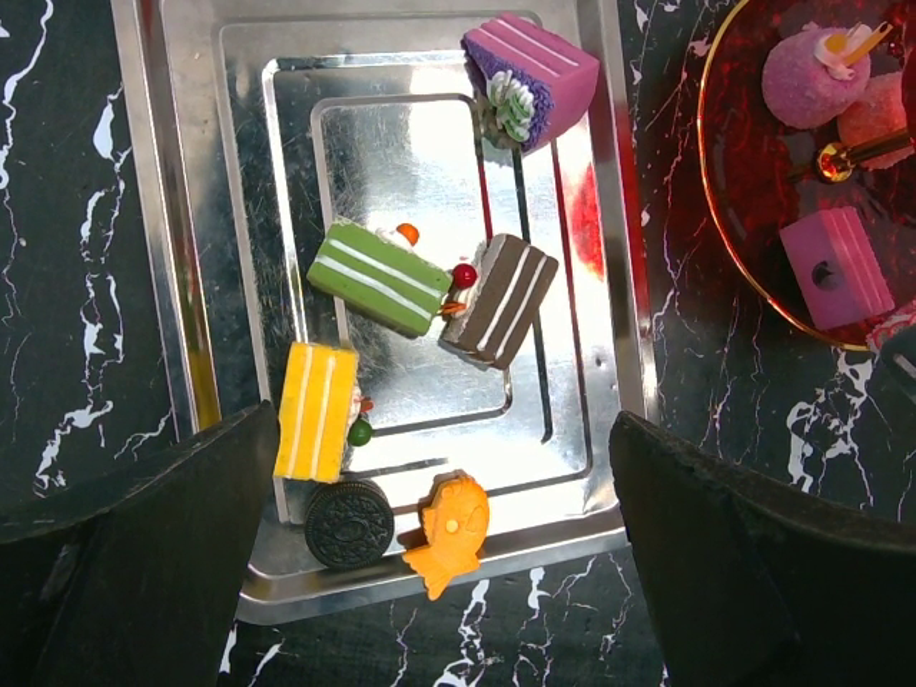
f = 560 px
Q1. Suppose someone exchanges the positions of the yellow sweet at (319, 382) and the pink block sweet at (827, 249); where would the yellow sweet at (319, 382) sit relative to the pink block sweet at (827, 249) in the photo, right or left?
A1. right

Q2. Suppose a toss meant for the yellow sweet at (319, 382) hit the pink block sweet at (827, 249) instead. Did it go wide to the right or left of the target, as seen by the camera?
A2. right

